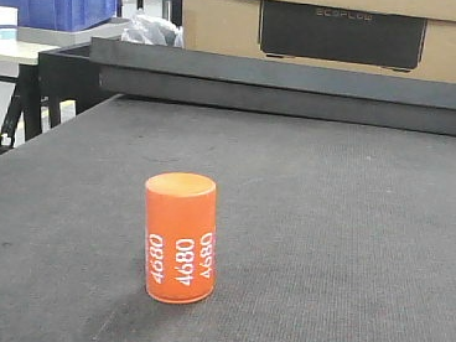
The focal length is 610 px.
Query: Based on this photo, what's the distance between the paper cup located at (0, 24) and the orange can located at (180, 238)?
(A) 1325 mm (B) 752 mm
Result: (A)
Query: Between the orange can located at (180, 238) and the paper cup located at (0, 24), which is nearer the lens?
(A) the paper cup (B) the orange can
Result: (B)
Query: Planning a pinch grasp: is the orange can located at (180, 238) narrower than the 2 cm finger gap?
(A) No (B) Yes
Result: (A)
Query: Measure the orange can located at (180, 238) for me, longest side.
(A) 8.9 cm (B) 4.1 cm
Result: (A)
